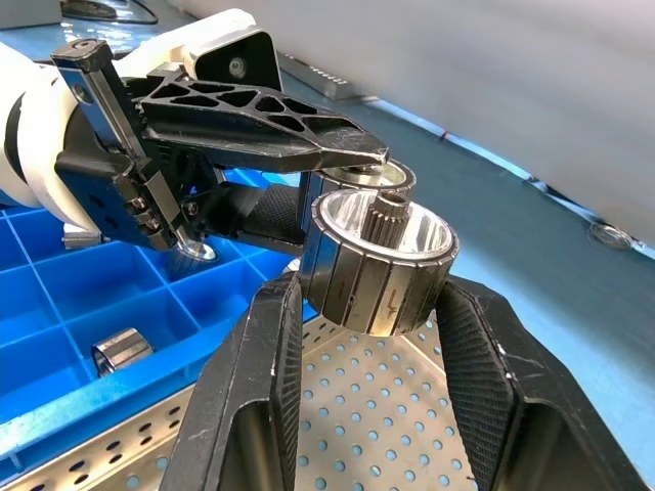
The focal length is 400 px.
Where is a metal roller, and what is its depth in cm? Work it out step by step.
Pixel: (374, 288)
Edge pixels: (306, 242), (442, 284)
Size in pixels = √((442 - 306)² + (284 - 242)²) = 142 px
True size ≈ 3.2 cm
Distance from the camera = focal length × true size / size in pixels = 400 × 3.2 / 142 = 9.0 cm
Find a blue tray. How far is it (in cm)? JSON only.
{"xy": [64, 299], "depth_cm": 24.8}
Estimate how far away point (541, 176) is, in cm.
55.1
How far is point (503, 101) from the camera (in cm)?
54.9
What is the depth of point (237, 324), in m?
0.075
